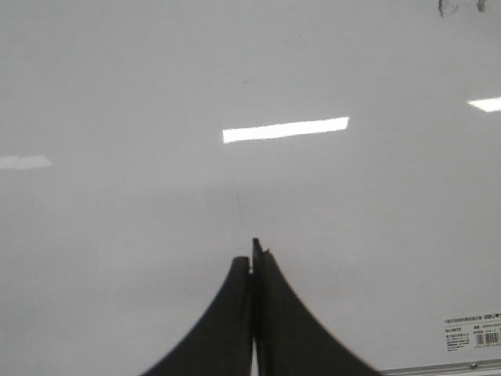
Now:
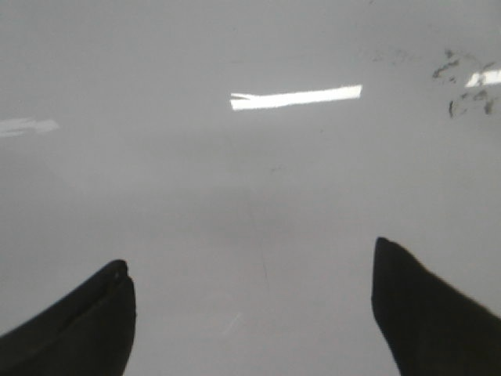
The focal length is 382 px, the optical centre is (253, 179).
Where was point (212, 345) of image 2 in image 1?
[176, 290]
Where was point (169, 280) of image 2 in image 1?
[126, 211]
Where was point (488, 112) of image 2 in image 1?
[481, 10]
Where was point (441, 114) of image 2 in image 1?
[429, 13]
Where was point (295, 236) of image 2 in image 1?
[270, 155]
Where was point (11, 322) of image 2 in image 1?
out of view
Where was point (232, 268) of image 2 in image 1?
[199, 195]
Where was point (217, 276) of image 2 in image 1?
[182, 206]
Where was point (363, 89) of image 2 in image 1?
out of view
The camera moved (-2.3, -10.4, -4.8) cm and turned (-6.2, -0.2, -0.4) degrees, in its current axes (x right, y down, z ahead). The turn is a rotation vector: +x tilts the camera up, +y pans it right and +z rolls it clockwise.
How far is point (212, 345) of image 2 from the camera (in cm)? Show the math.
Same point in image 1: (176, 290)
Lens distortion: small
With the camera's turn undone = (176, 290) rotated by (6.2, 0.2, 0.4) degrees = (179, 246)
Shift in y = 246 - 345 = -99 px
Pixels from centre = 246 - 179 = 67 px
Depth = (focal length · move down - pixels from centre · move ahead) / shift = (382 · (-10.4) - 67 · (-4.8)) / (-99) = (-3972.8 - (-321.6)) / (-99) = -3651.2 / (-99) = 36.9 cm
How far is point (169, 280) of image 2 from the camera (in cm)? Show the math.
Same point in image 1: (126, 211)
Lens distortion: small
With the camera's turn undone = (126, 211) rotated by (6.2, 0.2, 0.4) degrees = (128, 169)
Shift in y = 169 - 280 = -111 px
Pixels from centre = 169 - 179 = -10 px
Depth = (focal length · move down - pixels from centre · move ahead) / shift = (382 · (-10.4) - (-10) · (-4.8)) / (-111) = (-3972.8 - 48) / (-111) = -4020.8 / (-111) = 36.2 cm
